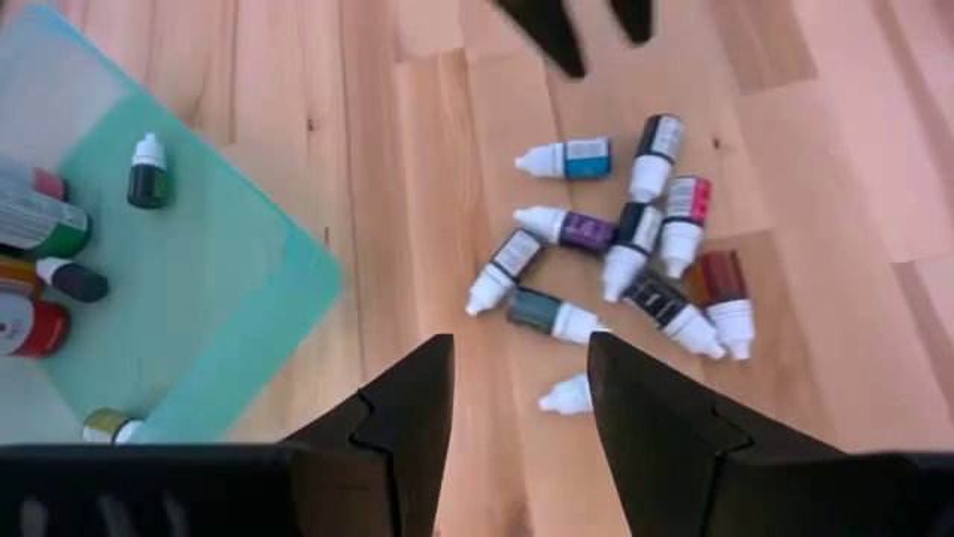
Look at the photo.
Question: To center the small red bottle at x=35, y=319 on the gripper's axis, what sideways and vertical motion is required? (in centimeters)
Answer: 26.7 cm to the left; 6.4 cm down

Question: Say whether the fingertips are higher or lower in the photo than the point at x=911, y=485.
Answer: Higher

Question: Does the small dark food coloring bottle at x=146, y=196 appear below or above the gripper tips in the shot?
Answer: Above

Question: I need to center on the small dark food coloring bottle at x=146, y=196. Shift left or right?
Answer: Left

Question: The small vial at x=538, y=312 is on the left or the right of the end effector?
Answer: Right

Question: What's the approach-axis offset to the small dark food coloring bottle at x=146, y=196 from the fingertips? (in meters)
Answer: 0.191 m

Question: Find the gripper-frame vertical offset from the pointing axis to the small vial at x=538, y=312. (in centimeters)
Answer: 3.8 cm down

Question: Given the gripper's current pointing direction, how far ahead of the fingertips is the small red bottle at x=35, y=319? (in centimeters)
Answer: 15.2 cm

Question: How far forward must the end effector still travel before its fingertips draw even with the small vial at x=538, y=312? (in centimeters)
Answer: 10.7 cm

